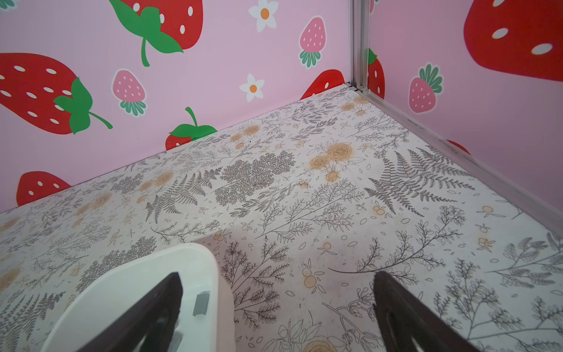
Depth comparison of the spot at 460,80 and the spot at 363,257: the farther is the spot at 460,80.
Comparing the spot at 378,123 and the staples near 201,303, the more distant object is the spot at 378,123.
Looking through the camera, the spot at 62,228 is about 15.9 inches away.
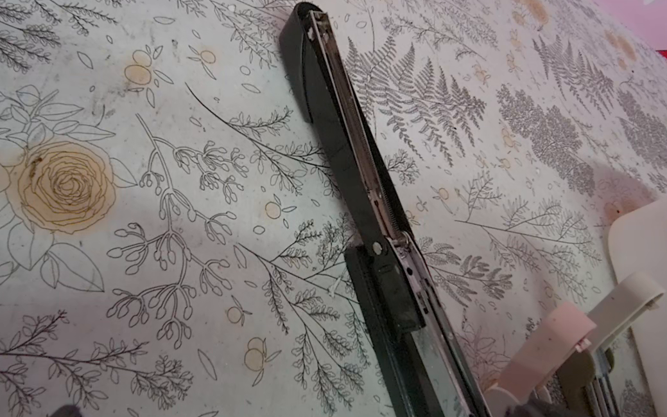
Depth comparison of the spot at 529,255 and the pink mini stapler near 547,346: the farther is the spot at 529,255.
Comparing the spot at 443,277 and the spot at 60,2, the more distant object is the spot at 443,277.
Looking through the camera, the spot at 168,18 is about 9.0 inches away.
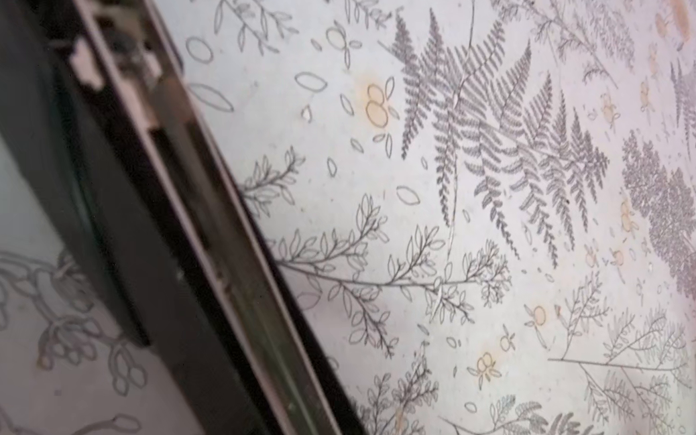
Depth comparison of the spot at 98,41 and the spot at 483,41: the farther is the spot at 483,41.
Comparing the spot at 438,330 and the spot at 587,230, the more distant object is the spot at 587,230.
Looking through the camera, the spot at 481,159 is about 7.3 inches away.
